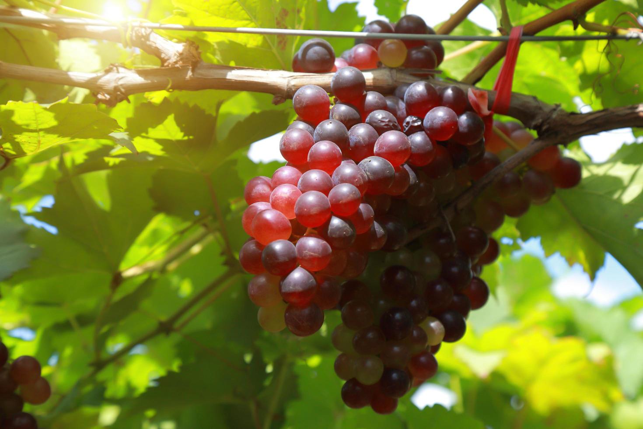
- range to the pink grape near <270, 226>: 37.5 centimetres
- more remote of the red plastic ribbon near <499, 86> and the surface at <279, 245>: The red plastic ribbon near <499, 86>
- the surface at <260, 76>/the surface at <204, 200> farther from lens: The surface at <204, 200>
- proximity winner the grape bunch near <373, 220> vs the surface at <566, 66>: The grape bunch near <373, 220>
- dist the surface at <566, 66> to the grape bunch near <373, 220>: 25.7 centimetres
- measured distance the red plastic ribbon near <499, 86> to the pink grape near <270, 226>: 15.5 centimetres
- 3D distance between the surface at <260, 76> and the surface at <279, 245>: 10.6 centimetres
